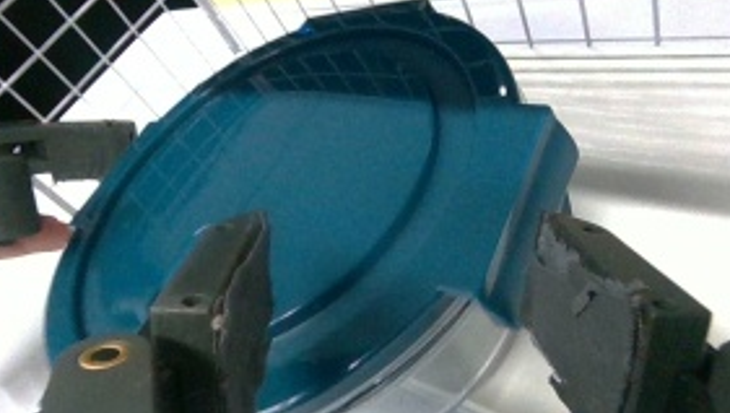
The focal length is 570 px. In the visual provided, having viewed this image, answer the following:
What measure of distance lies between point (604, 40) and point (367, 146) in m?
0.128

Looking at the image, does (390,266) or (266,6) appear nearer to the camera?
(390,266)

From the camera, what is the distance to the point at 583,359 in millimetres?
82

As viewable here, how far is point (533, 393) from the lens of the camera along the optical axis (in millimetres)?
157

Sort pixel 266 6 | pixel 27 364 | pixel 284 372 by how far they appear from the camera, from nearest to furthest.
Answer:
1. pixel 284 372
2. pixel 27 364
3. pixel 266 6

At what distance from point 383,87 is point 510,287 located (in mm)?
95

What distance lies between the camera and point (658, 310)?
68 millimetres

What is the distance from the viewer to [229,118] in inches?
8.18

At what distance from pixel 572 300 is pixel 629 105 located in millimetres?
145

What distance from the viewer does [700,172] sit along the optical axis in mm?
177

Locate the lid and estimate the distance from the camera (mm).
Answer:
(341, 193), 159 mm

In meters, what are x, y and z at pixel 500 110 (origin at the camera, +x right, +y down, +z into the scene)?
(0.034, -0.024, 0.147)

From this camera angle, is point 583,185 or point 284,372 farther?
point 583,185

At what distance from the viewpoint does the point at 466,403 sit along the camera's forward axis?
0.170 m

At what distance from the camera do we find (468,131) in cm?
14.9

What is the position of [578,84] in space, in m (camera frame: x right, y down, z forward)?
(0.083, -0.047, 0.225)

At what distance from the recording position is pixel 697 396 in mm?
65

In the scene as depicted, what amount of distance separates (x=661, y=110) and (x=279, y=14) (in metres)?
0.304
